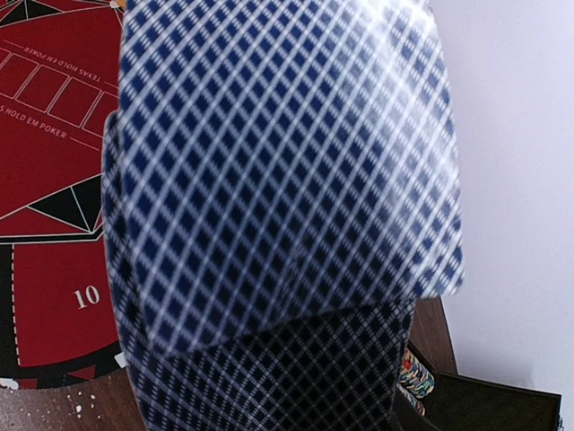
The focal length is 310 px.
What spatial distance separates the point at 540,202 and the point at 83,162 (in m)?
0.546

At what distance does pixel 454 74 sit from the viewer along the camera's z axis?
400 millimetres

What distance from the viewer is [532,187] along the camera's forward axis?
1.134 ft

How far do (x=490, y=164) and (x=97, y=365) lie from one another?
52.5cm

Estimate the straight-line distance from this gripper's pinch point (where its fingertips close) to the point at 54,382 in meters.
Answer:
0.188

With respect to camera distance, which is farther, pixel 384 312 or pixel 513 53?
pixel 513 53

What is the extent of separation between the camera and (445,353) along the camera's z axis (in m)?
0.444

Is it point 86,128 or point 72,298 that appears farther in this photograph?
point 86,128

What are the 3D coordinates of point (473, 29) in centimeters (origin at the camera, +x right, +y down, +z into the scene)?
(28.4, -28.7, 35.5)

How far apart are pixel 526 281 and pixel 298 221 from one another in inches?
19.40

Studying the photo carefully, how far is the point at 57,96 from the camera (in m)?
0.199

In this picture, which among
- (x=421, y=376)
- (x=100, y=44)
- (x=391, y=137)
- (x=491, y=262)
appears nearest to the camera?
(x=391, y=137)

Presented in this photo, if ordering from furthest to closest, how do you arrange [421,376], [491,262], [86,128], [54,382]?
[491,262]
[421,376]
[86,128]
[54,382]

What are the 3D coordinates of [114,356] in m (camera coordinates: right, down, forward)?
(-0.130, 0.105, 0.180)

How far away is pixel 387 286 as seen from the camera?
53 mm

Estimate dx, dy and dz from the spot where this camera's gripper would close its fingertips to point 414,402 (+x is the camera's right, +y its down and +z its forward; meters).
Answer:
(0.149, 0.176, 0.210)

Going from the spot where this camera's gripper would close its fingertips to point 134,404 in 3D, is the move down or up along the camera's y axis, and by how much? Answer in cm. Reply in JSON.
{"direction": "down", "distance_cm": 8.9}

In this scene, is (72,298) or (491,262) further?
(491,262)

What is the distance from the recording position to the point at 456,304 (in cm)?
46.1

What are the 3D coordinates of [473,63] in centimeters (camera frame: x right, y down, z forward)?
(28.2, -23.1, 37.3)

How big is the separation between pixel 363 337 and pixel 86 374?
215 mm

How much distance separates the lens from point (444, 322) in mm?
465

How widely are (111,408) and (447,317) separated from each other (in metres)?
0.515

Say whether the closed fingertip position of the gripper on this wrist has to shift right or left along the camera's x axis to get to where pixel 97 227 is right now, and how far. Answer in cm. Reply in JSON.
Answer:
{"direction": "left", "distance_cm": 15.0}

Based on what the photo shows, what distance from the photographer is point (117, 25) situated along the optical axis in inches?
9.87

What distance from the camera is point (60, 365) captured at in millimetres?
153

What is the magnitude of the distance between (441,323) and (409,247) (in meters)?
0.503
